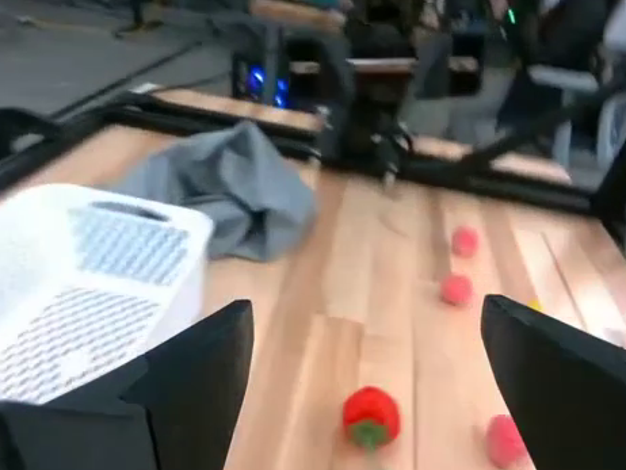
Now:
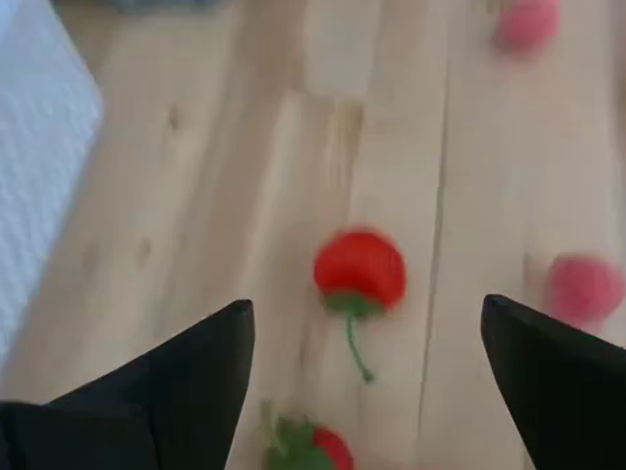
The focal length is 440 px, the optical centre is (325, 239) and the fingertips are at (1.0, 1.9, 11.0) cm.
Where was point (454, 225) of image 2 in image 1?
[425, 400]
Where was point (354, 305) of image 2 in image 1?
[371, 432]
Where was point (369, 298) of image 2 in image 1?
[380, 428]
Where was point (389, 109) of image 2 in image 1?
[379, 328]
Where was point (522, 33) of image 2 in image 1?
[455, 292]
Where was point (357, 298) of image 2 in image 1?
[372, 428]
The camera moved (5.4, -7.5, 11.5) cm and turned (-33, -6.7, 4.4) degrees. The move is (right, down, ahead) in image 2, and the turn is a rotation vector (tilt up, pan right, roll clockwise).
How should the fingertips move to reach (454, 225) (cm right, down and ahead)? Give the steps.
Match in image 1: (425, 400)
Lens distortion: small
Without the rotation = (425, 400) rotated by (33, 6.7, -4.4) degrees = (480, 129)
Disparity in y = 129 - 225 = -96 px
Pixels from centre = 129 - 239 = -110 px
Depth = (focal length * move down - pixels from centre * move ahead) / disparity = (440 * (-7.5) - (-110) * 11.5) / (-96) = (-3300 - (-1265)) / (-96) = -2035 / (-96) = 21.2 cm
Right of the camera = (x - centre x) * depth / focal length = (454 - 325) * 21.2 / 440 = 6.2 cm
Down from the camera = (y - centre y) * depth / focal length = (225 - 239) * 21.2 / 440 = -0.7 cm
Offset = (right, down, depth) - fingertips = (6.2, -0.7, 21.2) - (1.0, 1.9, 11.0) = (5.2, -2.6, 10.2) cm
Between the fingers? no
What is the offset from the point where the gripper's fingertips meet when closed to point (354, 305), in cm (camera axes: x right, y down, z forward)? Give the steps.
Match in image 1: (371, 432)
Lens distortion: small
Without the rotation = (371, 432) rotated by (33, 6.7, -4.4) degrees = (424, 162)
Disparity in y = 162 - 305 = -143 px
Pixels from centre = 162 - 239 = -77 px
Depth = (focal length * move down - pixels from centre * move ahead) / disparity = (440 * (-7.5) - (-77) * 11.5) / (-143) = (-3300 - (-885.5)) / (-143) = -2414.5 / (-143) = 16.9 cm
Right of the camera = (x - centre x) * depth / focal length = (354 - 325) * 16.9 / 440 = 1.1 cm
Down from the camera = (y - centre y) * depth / focal length = (305 - 239) * 16.9 / 440 = 2.5 cm
Offset = (right, down, depth) - fingertips = (1.1, 2.5, 16.9) - (1.0, 1.9, 11.0) = (0.1, 0.6, 5.9) cm
Between the fingers? no
